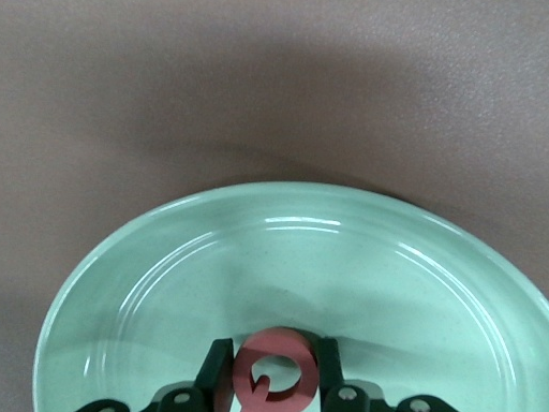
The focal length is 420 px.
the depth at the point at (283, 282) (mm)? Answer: 152 mm
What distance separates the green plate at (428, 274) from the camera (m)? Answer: 0.139 m
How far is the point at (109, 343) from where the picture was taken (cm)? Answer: 16.6 cm
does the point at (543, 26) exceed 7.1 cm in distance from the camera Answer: Yes
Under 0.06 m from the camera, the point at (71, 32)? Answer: No
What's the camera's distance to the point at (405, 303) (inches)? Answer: 5.7 in
